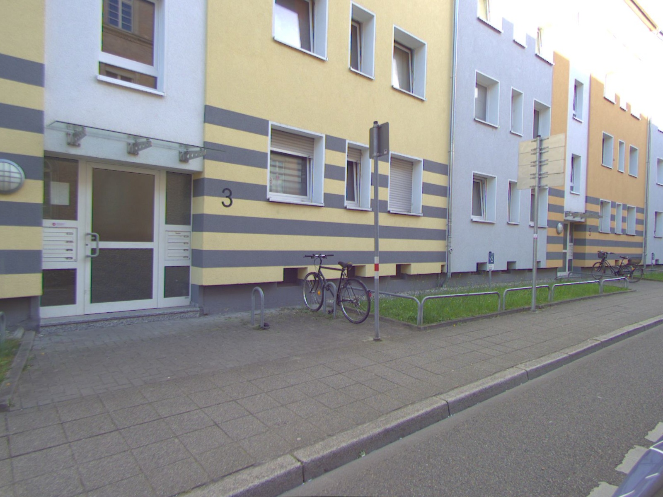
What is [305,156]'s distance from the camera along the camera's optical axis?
8408 millimetres

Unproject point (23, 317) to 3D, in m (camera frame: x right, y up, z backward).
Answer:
(-3.87, -0.83, -5.18)

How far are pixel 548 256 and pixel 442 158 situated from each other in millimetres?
6602

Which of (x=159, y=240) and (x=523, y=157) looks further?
(x=523, y=157)

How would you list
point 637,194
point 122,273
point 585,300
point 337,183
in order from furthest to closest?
point 637,194
point 585,300
point 337,183
point 122,273

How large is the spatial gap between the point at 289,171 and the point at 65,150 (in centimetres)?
385

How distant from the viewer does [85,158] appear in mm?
5791

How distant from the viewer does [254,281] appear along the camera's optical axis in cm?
735

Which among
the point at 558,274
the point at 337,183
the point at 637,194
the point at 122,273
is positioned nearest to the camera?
the point at 122,273

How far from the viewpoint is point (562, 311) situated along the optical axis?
8306 mm

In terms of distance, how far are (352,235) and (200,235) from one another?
10.7 feet

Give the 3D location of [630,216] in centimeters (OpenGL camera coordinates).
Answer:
(1465, 150, -2015)

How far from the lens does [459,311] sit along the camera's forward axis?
24.3 ft

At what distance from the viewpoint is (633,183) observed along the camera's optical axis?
19.5 m

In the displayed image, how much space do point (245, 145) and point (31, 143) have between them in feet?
9.73

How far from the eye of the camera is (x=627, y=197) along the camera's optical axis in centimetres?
1904

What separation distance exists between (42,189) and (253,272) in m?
3.22

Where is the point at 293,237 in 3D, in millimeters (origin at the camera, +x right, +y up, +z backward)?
(-705, 192, -7682)

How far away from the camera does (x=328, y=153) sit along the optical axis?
815 centimetres

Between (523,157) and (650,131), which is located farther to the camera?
(650,131)

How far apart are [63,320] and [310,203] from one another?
4.33 metres

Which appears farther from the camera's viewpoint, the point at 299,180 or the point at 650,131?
the point at 650,131

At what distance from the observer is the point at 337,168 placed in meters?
8.31
